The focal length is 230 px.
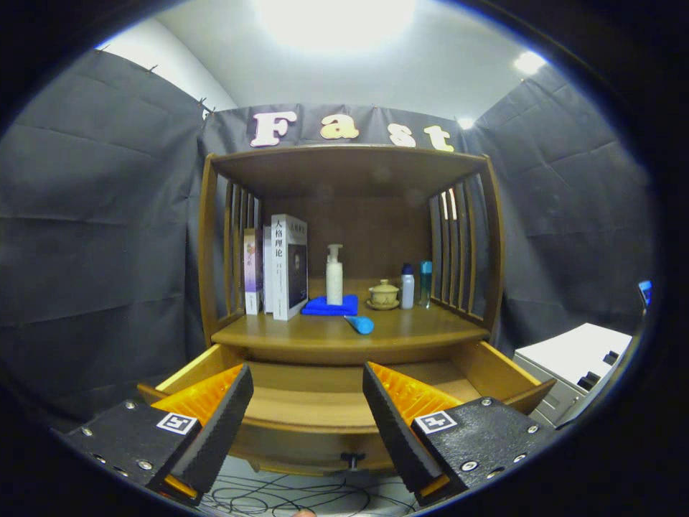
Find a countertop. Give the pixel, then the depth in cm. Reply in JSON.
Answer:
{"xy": [300, 331], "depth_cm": 42.8}

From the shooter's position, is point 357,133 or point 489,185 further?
point 357,133

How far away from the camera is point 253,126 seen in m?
1.128

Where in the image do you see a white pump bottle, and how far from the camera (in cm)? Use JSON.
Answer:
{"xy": [335, 276], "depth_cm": 60.4}

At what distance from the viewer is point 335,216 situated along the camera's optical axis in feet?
2.322

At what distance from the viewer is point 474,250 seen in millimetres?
457

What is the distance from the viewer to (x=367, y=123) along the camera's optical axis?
1.224 meters

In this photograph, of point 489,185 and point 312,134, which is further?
point 312,134

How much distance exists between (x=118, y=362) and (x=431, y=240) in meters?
1.250

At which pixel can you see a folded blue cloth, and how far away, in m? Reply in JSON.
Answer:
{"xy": [322, 308], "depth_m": 0.559}

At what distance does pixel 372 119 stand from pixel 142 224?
1.429 m

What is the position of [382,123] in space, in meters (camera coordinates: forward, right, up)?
(1.237, 0.280, 0.971)

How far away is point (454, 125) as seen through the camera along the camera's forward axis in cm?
130.4

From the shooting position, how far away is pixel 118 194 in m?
0.560

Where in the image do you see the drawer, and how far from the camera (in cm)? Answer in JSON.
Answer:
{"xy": [336, 401], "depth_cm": 33.3}

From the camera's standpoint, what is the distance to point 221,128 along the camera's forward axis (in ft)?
3.488

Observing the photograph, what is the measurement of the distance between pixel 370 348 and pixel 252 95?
97.78 inches

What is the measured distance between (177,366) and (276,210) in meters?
0.910

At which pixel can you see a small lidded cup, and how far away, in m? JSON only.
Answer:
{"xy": [383, 294], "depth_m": 0.586}

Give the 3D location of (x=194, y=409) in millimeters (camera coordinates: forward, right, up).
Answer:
(70, -66, -82)

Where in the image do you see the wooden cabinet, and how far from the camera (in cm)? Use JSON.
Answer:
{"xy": [343, 215], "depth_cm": 70.9}

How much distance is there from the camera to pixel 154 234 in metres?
0.754
